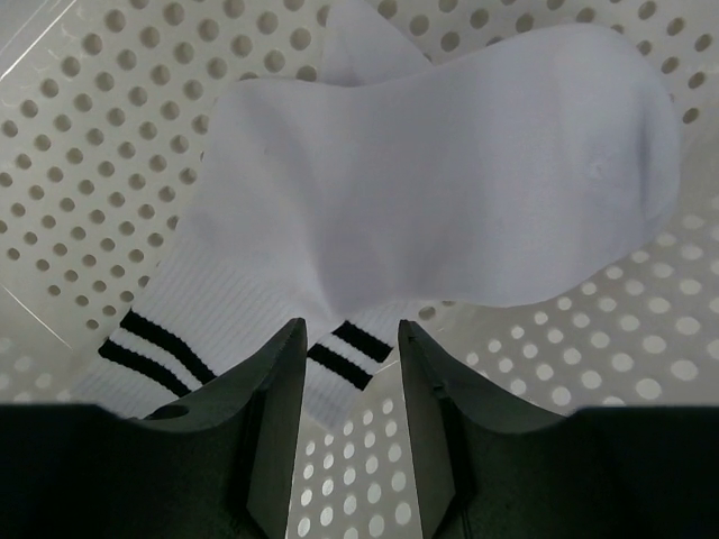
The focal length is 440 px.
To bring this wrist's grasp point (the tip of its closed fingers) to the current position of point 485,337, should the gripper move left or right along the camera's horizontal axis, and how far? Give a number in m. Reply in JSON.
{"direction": "right", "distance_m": 0.056}

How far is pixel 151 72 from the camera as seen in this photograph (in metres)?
0.156

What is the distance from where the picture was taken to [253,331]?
0.193 meters

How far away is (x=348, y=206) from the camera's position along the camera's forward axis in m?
0.164

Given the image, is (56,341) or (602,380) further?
(56,341)

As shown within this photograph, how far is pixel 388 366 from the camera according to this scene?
20.4 cm

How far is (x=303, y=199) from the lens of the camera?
16.4 cm

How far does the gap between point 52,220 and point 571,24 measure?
8.14 inches

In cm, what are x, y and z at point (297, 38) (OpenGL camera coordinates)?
(-2.2, 8.1, -15.0)

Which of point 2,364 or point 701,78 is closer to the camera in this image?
point 701,78

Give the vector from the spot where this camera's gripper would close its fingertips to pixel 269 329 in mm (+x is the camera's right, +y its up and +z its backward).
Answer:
(-38, -5, -42)

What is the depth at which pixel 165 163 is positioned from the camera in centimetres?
16.9

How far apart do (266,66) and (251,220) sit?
2.21 inches

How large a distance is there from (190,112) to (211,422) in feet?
0.439

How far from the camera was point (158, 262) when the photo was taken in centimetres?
18.5

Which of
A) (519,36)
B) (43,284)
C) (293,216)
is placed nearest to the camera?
(519,36)

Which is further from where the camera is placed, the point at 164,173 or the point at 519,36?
the point at 164,173

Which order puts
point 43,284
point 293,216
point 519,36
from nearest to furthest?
point 519,36 → point 293,216 → point 43,284

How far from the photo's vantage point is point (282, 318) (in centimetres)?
18.9

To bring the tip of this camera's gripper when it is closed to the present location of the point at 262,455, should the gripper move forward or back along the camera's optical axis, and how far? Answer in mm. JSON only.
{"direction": "back", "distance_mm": 73}

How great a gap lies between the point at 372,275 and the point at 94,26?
0.436ft

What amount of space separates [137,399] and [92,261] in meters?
0.073

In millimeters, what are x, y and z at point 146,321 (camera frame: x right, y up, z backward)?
(-97, -22, -196)

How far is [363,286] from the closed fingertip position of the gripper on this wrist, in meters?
0.032

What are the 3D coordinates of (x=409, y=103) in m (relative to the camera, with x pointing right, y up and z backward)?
(0.017, 0.059, -0.150)

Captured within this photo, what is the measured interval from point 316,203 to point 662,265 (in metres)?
0.130

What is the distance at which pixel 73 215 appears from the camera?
0.177 meters
